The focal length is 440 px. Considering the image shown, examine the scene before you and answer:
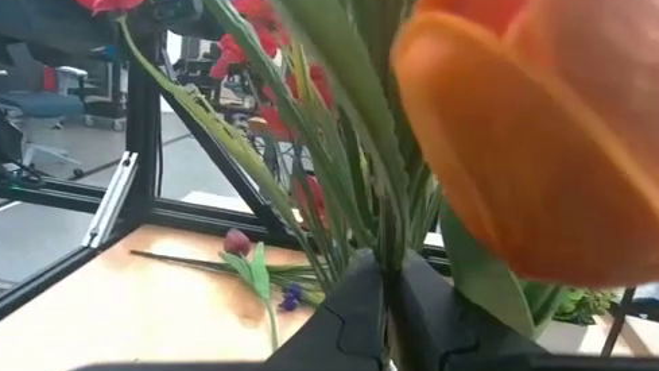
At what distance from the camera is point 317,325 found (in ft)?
0.219

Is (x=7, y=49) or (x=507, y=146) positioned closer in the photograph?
(x=507, y=146)

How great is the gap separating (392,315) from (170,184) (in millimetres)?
716

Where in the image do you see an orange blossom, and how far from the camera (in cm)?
(562, 107), 6.5 cm

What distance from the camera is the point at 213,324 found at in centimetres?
45.7

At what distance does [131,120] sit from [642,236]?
674mm

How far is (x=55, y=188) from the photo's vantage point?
70.4 cm

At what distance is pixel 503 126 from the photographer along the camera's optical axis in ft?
0.227

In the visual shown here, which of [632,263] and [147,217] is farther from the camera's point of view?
[147,217]

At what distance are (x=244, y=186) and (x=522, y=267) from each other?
0.600 meters

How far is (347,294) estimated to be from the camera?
77mm

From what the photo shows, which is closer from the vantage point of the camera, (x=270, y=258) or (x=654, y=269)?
(x=654, y=269)

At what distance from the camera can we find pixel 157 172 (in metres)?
0.678

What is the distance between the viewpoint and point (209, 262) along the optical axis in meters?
0.584

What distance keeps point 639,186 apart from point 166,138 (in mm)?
689

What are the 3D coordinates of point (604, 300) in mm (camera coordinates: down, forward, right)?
(112, 411, 269)

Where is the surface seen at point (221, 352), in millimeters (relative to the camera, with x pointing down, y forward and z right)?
(159, 415, -102)

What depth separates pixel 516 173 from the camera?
0.071 metres
